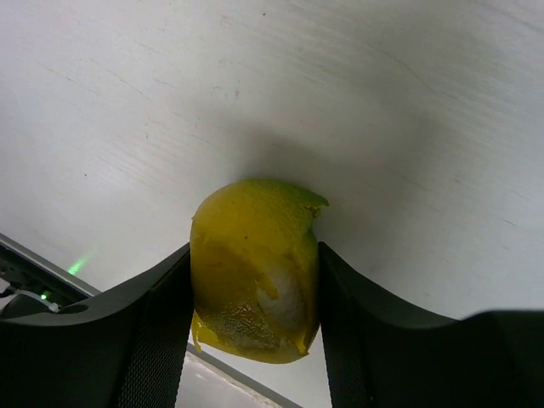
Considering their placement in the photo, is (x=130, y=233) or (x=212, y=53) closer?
(x=212, y=53)

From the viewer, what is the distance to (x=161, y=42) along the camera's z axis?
0.124 meters

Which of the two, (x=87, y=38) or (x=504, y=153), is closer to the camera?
(x=504, y=153)

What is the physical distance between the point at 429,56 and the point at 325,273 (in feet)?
0.247

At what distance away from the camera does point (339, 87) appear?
0.109 meters

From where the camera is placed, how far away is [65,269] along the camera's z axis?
0.322 metres

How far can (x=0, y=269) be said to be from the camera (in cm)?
34.1

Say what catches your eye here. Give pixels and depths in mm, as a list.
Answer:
- yellow-green fruit (255, 255): 110 mm

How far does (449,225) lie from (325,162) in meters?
0.052

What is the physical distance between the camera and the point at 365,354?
0.071 m

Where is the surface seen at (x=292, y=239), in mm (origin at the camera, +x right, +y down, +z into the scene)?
(7, 10, 114)

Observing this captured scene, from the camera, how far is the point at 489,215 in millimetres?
116

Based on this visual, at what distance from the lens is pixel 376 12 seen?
92 millimetres

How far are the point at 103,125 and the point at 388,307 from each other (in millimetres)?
159

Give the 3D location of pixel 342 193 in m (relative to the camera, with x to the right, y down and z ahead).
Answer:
(0.028, -0.006, 0.135)

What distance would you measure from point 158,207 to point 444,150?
14.9 cm

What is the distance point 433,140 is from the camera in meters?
0.107
